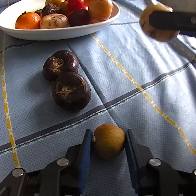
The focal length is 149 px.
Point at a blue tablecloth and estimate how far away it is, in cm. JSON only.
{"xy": [159, 64], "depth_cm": 22.7}
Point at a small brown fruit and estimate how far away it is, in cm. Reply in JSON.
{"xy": [109, 141], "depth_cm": 11.2}
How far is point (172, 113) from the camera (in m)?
0.167
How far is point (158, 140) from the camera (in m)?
0.141
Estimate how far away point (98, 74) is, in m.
0.188
